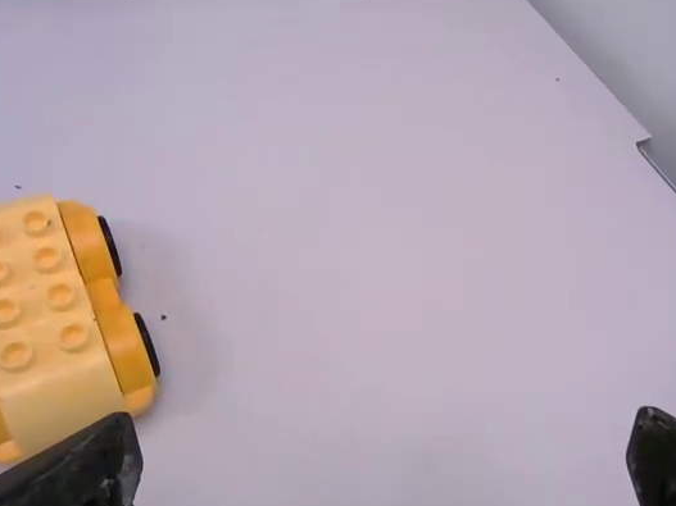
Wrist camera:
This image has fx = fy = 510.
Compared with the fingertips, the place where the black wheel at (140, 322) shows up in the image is higher.
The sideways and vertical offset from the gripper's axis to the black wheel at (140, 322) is 92 millimetres to the left and 32 millimetres down.
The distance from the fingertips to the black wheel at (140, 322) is 131 millimetres.
